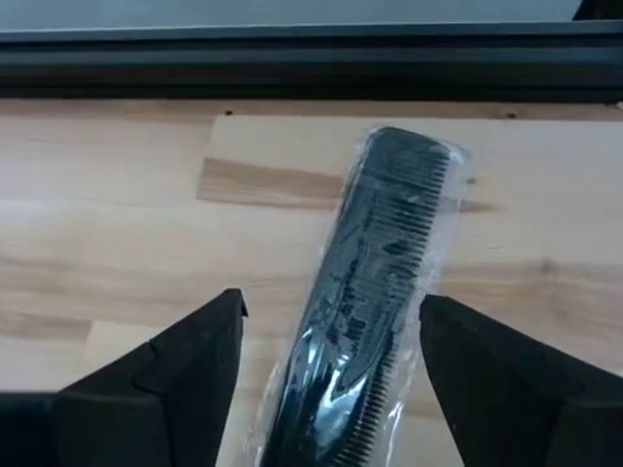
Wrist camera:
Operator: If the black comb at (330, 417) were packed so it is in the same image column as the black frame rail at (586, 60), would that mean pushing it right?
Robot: yes
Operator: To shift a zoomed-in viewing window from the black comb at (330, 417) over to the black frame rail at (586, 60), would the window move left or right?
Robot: right
